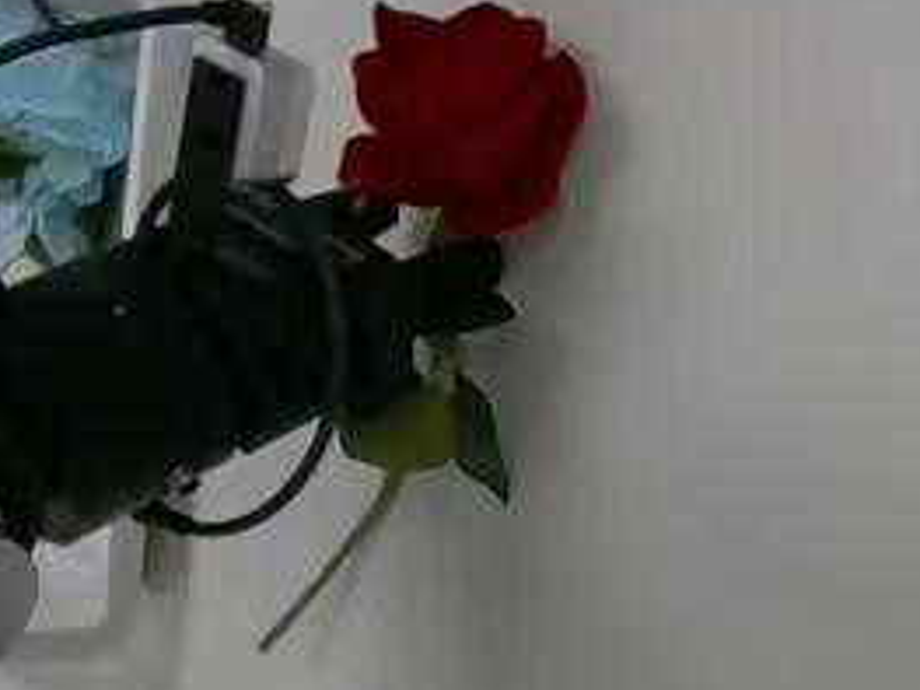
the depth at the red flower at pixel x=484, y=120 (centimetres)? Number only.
51.1
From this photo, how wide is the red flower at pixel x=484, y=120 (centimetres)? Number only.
9.1
